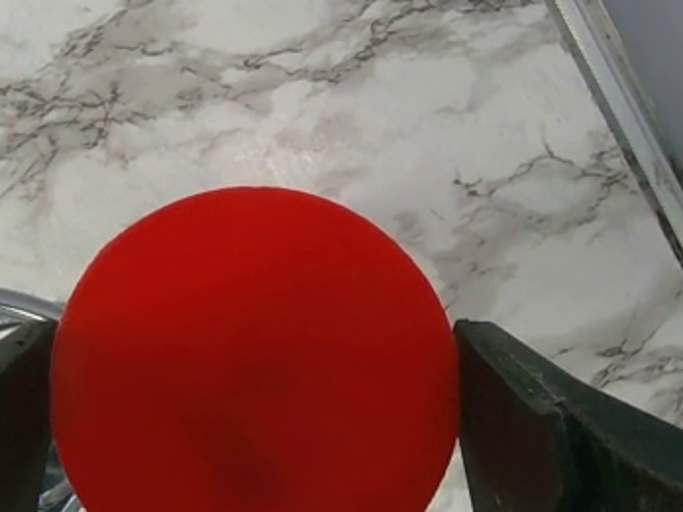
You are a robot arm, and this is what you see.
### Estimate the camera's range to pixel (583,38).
Roughly 43.4 centimetres from the viewpoint.

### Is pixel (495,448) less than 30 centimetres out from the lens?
yep

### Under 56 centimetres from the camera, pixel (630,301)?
yep

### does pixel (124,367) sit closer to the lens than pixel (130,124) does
yep

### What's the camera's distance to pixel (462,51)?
The camera is 41.5 centimetres from pixel (462,51).

